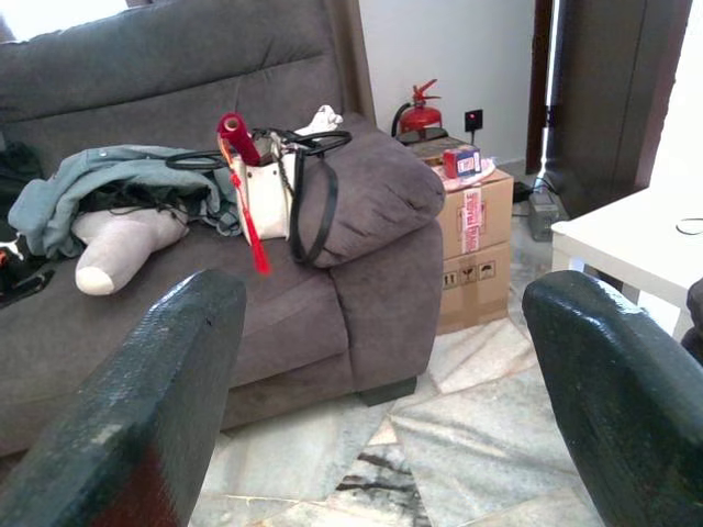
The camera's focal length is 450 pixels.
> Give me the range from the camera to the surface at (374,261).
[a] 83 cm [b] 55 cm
[a] 83 cm
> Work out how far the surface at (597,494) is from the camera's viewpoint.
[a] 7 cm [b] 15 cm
[a] 7 cm
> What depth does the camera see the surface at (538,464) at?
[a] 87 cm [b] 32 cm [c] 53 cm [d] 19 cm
[a] 87 cm
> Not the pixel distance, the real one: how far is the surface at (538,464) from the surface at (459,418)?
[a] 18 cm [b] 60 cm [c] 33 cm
[a] 18 cm
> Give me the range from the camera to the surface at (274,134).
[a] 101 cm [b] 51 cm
[a] 101 cm
